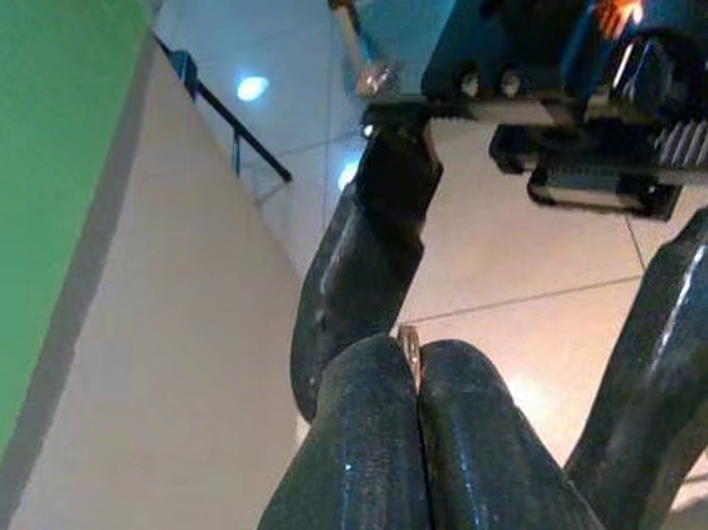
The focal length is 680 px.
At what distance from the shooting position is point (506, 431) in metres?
0.07

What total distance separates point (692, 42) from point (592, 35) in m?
0.02

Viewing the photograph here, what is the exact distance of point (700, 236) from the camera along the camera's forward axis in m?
0.12

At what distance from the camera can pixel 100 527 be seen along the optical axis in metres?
0.52

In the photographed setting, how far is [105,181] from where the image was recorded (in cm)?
64.7

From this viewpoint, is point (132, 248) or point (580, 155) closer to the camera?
point (580, 155)

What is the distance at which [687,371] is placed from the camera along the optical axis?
0.11 metres

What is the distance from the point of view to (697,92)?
130mm

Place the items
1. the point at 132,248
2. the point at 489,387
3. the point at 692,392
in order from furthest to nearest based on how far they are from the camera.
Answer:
the point at 132,248 → the point at 692,392 → the point at 489,387

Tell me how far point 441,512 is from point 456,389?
0.02 metres

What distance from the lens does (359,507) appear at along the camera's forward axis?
0.06 m

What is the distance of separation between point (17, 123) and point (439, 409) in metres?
0.54

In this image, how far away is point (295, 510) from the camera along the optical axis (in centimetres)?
6.3

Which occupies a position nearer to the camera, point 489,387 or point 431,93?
point 489,387

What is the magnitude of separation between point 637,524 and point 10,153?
0.53 m

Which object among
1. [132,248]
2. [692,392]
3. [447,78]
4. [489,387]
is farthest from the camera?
[132,248]

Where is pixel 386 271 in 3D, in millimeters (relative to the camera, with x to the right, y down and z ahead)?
(8, 2, 164)

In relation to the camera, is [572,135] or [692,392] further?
[572,135]

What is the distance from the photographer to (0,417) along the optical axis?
1.472ft

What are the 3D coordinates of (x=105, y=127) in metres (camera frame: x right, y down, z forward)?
(-0.240, -0.132, 0.655)

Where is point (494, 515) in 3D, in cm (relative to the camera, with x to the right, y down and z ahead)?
(1.3, 2.3, 5.9)

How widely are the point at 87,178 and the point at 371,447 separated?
601 millimetres
